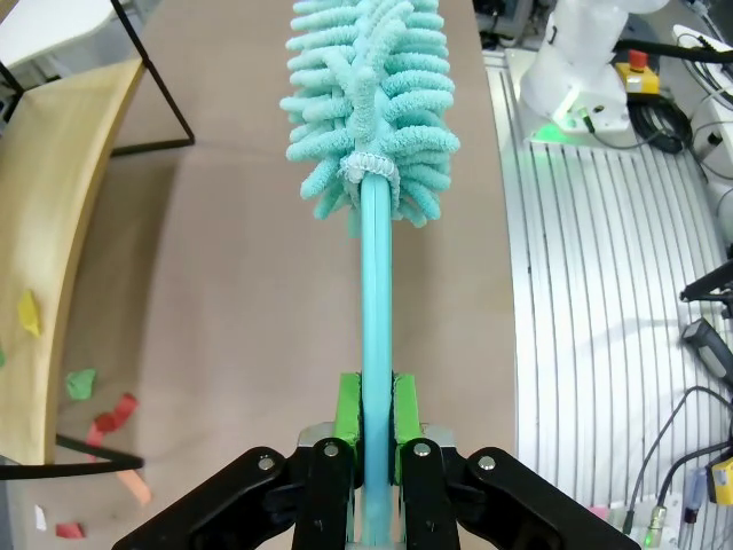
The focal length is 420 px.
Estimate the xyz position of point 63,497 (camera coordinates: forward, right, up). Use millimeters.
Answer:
(354, -377, -262)

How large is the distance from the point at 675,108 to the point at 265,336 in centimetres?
89.5

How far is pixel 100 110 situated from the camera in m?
0.323

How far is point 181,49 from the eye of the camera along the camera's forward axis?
0.563 meters

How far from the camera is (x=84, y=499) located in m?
0.355

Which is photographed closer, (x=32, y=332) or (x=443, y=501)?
(x=443, y=501)

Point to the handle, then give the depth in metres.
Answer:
(377, 298), 0.131 metres

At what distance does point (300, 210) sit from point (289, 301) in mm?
107

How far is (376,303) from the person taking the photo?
0.131 m

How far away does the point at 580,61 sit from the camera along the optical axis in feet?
1.729

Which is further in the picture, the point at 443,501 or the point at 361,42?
the point at 361,42

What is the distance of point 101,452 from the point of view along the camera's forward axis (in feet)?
1.228

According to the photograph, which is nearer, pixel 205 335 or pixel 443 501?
pixel 443 501

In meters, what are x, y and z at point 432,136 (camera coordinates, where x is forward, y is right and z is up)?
(0.134, 0.020, 0.049)

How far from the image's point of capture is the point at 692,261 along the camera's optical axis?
22.83 inches

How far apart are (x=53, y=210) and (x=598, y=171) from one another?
0.773 meters

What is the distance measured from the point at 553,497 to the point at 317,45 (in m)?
0.167

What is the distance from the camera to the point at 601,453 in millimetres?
494
